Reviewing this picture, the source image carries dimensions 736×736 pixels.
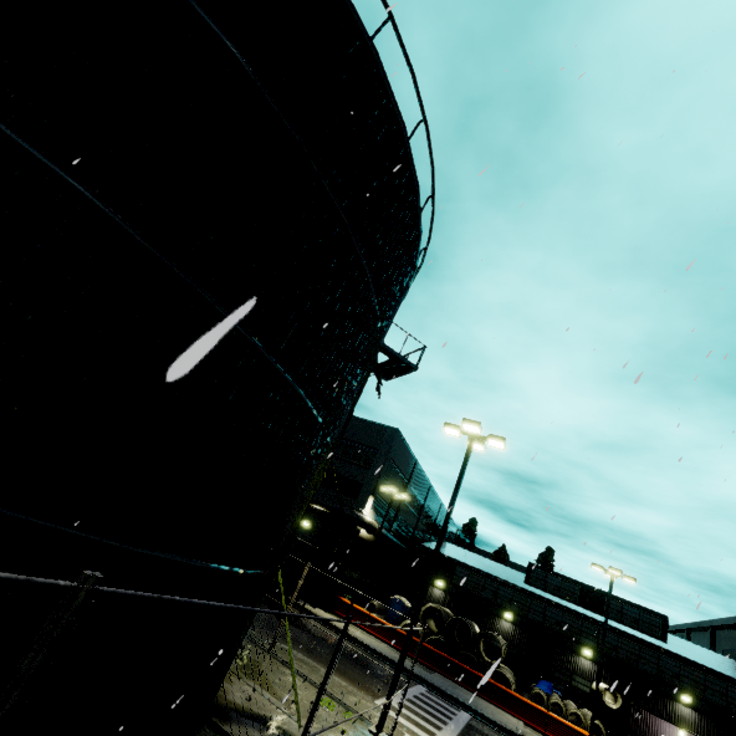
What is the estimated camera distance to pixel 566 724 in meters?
22.6

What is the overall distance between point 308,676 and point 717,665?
1380 inches

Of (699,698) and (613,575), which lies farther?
(699,698)

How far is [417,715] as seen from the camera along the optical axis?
1589 cm

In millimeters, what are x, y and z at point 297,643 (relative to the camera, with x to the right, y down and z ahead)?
(-3153, 12720, 17851)

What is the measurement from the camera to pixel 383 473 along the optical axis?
3444 centimetres

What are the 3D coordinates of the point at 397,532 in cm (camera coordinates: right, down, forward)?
(302, 1773, 4091)

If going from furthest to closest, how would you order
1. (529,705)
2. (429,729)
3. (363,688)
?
(529,705), (363,688), (429,729)

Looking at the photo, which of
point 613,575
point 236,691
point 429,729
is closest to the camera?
point 236,691

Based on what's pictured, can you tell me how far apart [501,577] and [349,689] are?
2552cm

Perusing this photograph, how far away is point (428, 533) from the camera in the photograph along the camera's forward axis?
51395mm

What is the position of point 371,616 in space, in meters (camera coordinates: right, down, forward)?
(0.23, 18.46, 28.69)

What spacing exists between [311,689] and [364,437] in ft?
78.6

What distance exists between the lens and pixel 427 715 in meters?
16.5

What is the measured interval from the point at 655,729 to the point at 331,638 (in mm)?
26281

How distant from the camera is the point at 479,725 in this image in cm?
1904

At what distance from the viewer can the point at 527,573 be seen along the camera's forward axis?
37.2 metres

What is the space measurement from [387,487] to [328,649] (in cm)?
1435

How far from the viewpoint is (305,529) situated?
3374 centimetres

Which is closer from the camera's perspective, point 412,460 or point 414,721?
point 414,721

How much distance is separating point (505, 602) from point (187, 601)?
38.4 metres

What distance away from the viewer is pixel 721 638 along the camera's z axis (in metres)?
48.5

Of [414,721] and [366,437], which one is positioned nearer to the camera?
[414,721]
